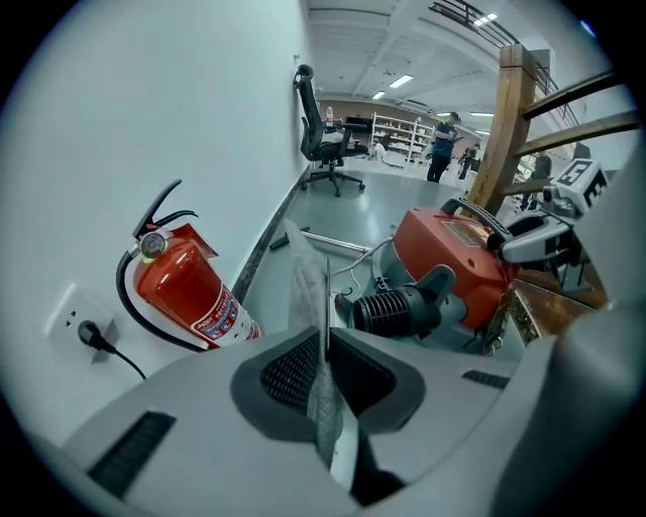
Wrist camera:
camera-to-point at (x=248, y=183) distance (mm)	575
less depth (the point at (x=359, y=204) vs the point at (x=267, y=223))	point at (x=267, y=223)
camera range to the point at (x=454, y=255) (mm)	137
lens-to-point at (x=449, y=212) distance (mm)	220
